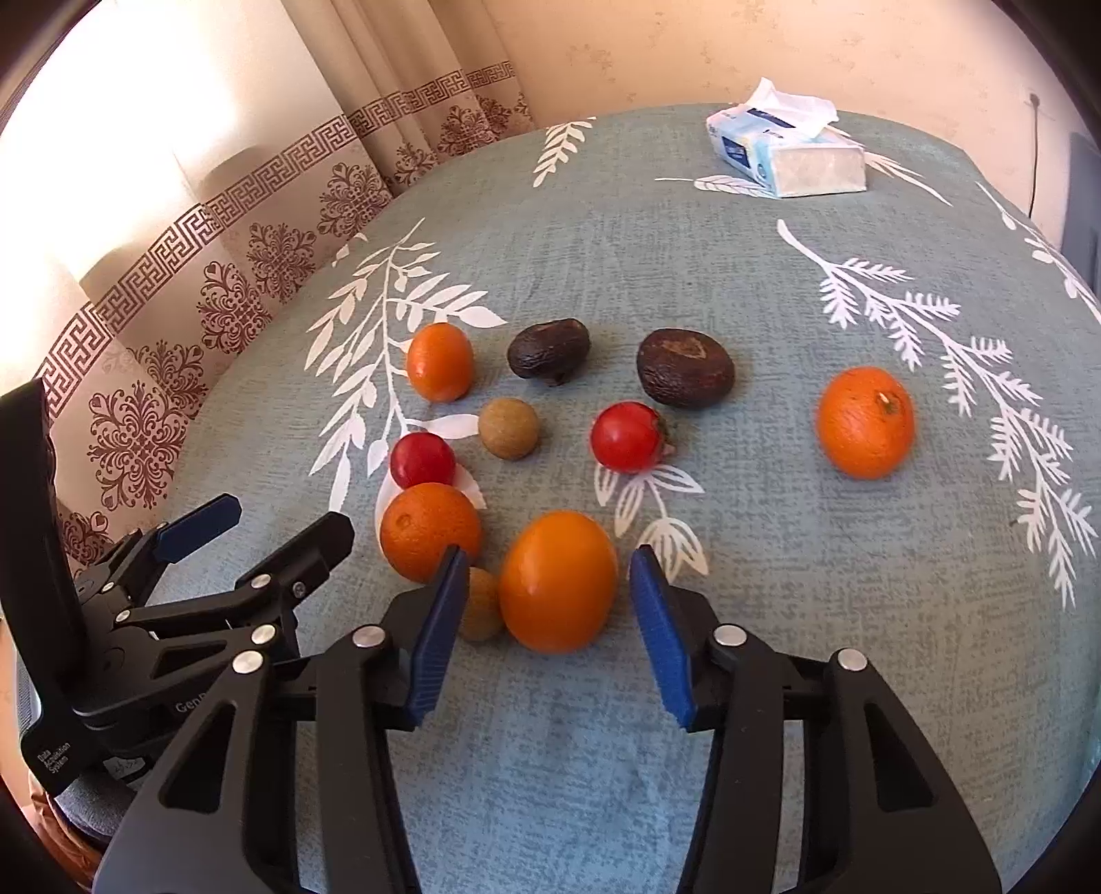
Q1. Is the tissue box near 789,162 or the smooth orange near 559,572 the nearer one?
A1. smooth orange

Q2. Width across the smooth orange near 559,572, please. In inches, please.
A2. 1.3

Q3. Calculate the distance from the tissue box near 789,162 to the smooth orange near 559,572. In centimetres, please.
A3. 31.2

